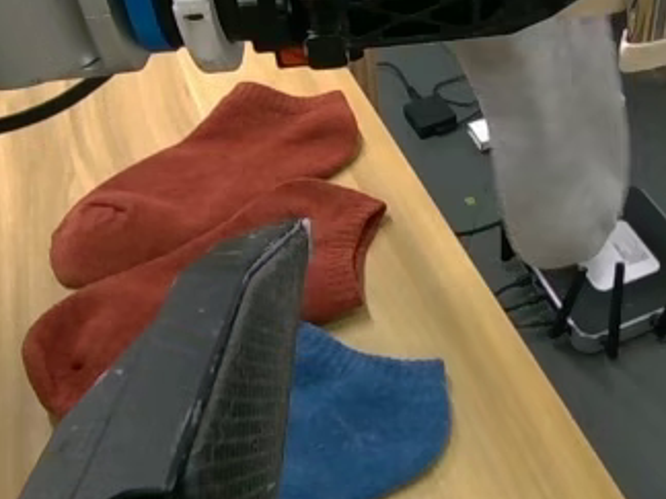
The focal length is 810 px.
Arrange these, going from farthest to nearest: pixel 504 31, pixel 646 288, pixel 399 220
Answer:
pixel 646 288, pixel 399 220, pixel 504 31

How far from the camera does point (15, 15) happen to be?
240 millimetres

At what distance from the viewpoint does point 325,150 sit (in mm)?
483

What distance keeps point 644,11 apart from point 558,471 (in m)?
0.196

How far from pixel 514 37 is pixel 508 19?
31mm

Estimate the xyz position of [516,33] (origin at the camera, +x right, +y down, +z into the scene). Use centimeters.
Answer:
(6.1, -7.1, 25.7)

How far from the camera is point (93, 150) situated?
1.686 feet

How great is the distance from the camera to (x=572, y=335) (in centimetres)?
106.6

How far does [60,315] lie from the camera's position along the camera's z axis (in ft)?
1.341

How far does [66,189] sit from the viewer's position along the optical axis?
493 millimetres

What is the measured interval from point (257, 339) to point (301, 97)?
0.441 meters

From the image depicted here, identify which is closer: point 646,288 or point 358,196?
point 358,196

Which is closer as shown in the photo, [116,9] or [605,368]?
[116,9]

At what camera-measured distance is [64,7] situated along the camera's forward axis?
9.74 inches

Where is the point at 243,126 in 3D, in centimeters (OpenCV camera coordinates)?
(-5.4, -7.6, 50.2)

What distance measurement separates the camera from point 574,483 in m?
0.339
